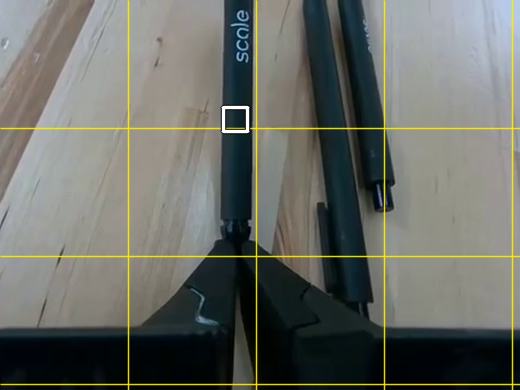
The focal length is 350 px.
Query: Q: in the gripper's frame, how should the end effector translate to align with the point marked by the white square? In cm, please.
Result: Left: 0 cm and up: 4 cm
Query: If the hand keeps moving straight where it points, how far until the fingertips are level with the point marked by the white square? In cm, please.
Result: Around 2 cm
